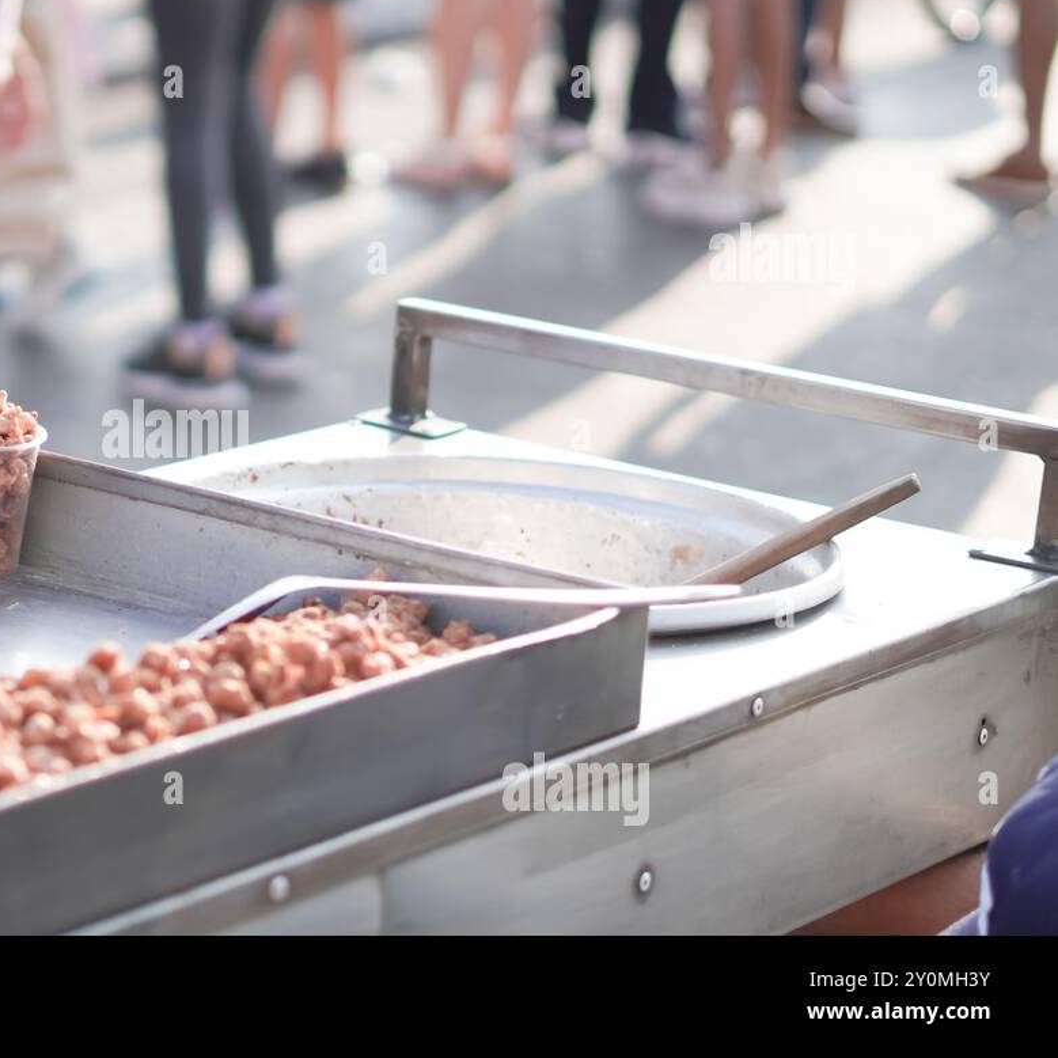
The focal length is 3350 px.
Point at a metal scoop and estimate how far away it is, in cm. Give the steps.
Location: (438, 591)
Opposite edges: (182, 639), (734, 591)
Apparent span = √((734 - 182)² + (639 - 591)²) = 554 px
Real span ≈ 35.0 cm
Depth = focal length × real span / apparent span = 3350 × 35.0 / 554 = 211.6 cm
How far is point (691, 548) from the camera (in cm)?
261.8
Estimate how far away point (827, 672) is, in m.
2.194
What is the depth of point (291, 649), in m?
2.022
